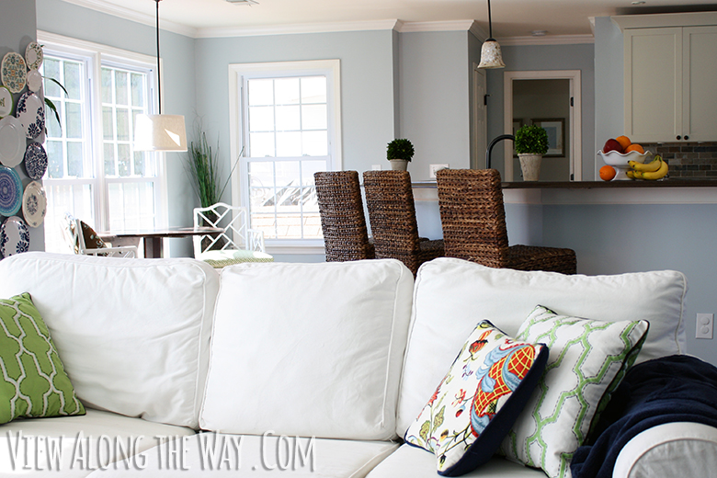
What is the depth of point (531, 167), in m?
3.77
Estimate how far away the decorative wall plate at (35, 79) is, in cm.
364.1
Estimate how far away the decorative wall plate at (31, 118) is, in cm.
362.7
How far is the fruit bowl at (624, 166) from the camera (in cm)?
345.1
